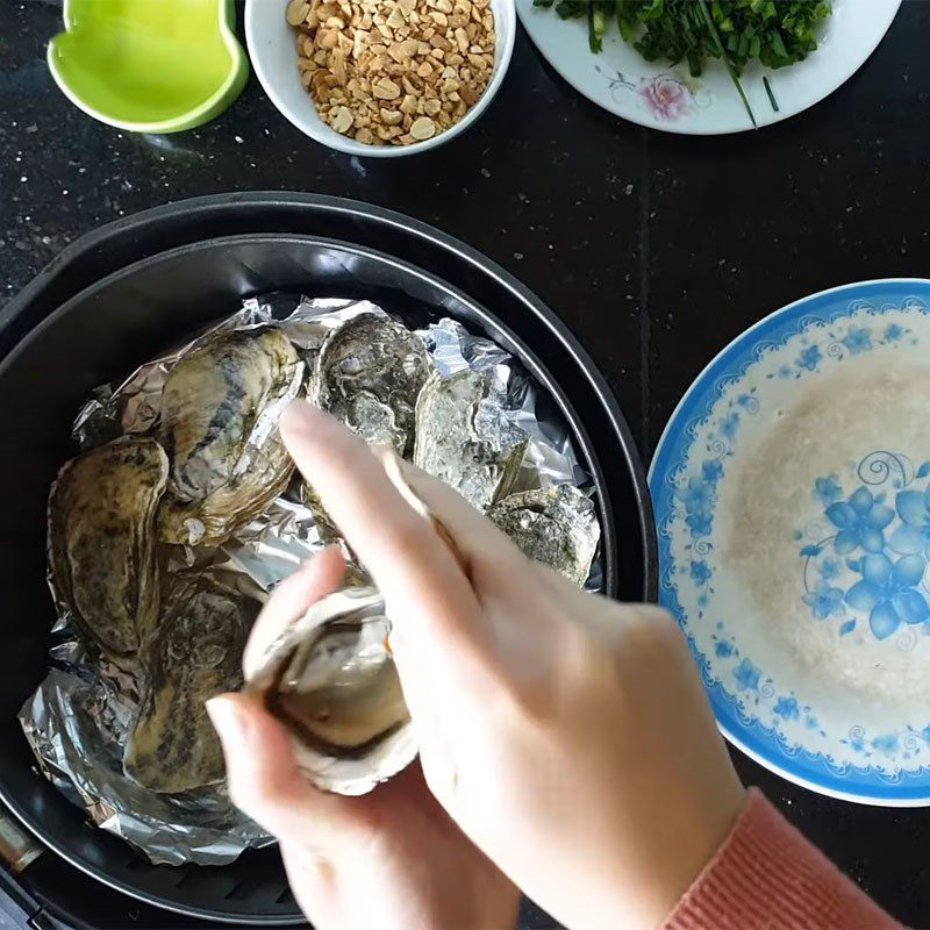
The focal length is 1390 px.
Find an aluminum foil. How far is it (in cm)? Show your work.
Pixel: (252, 559)
Edges: (66, 792), (443, 322)
Size in pixels = √((443 - 66)² + (792 - 322)²) = 603 px
True size ≈ 22.9 cm
Distance = focal length · true size / size in pixels = 1390 · 22.9 / 603 = 52.8 cm
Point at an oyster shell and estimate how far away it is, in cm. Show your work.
Pixel: (109, 541)
Edges: (105, 650), (112, 443)
Size in pixels = √((112 - 105)² + (650 - 443)²) = 207 px
True size ≈ 7.8 cm
Distance = focal length · true size / size in pixels = 1390 · 7.8 / 207 = 52.4 cm
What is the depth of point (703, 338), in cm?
57.2
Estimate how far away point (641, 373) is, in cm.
57.0
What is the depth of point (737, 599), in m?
0.563
